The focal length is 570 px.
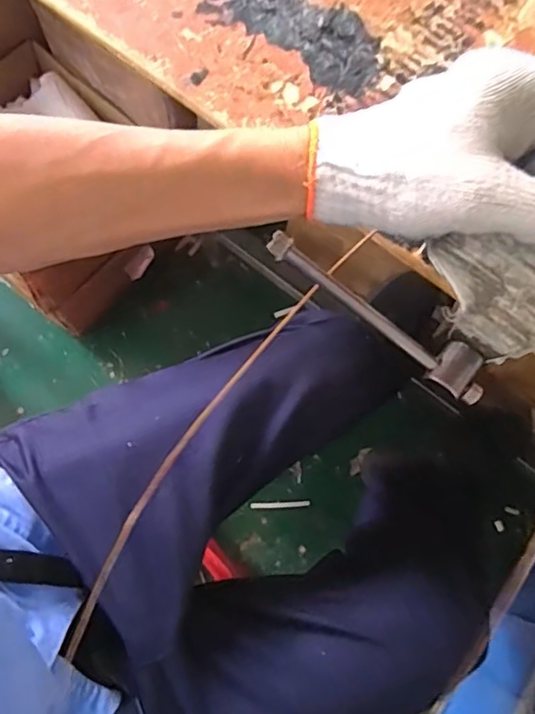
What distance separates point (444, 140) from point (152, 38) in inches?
11.95

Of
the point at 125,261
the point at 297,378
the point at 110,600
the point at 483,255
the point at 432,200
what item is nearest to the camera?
the point at 432,200

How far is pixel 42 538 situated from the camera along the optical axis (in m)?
0.469

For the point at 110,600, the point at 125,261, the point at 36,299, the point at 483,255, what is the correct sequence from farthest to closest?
the point at 125,261 → the point at 36,299 → the point at 110,600 → the point at 483,255

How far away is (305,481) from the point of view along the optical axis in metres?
1.127

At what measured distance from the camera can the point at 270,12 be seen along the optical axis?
457 millimetres

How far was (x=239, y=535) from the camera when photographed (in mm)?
1083

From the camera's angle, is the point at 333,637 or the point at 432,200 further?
the point at 333,637

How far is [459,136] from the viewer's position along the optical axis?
25.7 centimetres

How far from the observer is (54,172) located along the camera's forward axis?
0.274m

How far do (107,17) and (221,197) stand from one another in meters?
0.274

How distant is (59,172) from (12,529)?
321mm

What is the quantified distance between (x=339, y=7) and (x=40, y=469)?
1.508 ft

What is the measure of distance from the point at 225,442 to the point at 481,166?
12.27 inches

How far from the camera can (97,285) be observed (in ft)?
3.558

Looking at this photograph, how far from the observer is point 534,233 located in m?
0.264

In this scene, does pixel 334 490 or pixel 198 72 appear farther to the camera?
pixel 334 490

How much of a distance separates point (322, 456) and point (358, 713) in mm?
662

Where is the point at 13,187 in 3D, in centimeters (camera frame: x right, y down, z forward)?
(-12.6, -8.4, 27.2)

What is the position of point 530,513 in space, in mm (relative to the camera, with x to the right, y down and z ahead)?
(506, 302, 1161)

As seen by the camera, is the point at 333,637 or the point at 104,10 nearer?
the point at 104,10

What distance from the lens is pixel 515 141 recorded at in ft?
0.870

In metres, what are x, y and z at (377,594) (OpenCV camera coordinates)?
(0.101, 0.221, 0.550)
